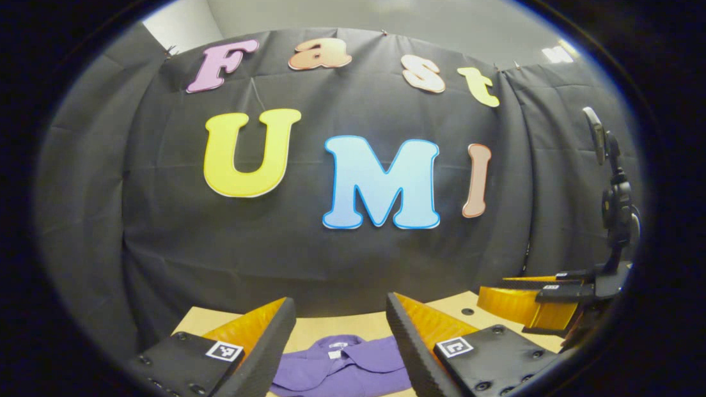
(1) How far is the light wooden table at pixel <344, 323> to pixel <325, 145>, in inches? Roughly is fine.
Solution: About 27 in.
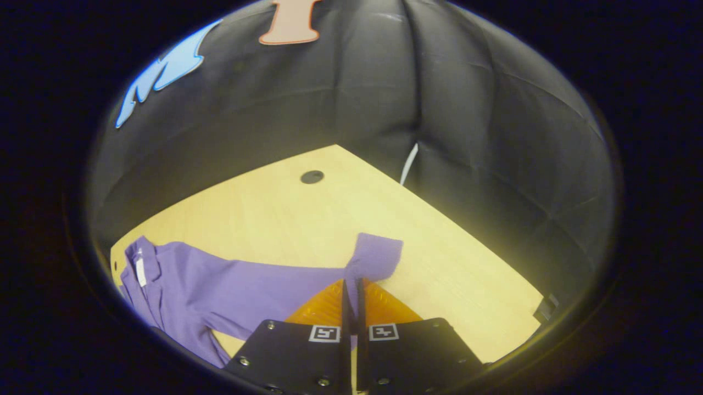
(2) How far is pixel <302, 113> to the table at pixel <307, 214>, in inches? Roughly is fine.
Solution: About 13 in.
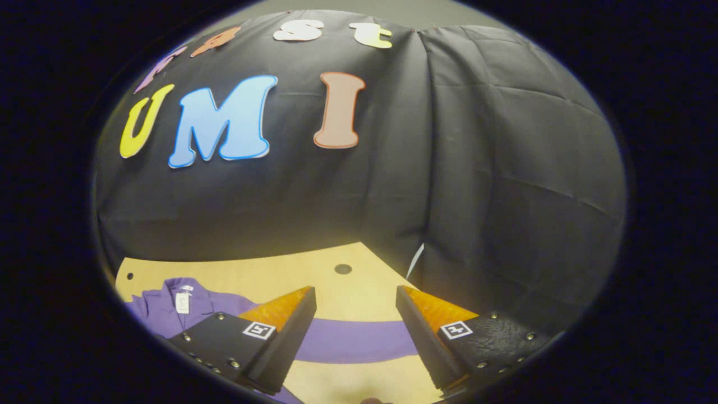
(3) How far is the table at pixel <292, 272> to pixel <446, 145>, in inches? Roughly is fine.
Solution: About 29 in.
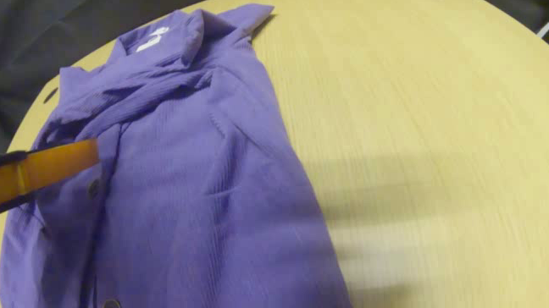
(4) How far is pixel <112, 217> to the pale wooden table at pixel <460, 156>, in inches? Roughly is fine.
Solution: About 11 in.
